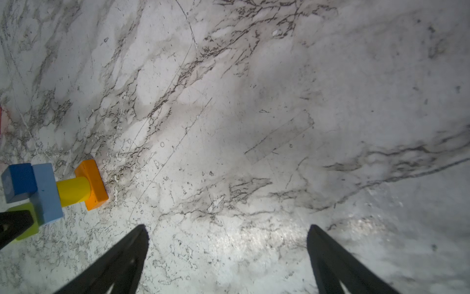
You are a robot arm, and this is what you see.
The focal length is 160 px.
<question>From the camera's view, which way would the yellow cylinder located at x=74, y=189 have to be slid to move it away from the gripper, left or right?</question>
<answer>left</answer>
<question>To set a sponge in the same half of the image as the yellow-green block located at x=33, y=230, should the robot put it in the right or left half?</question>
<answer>left</answer>
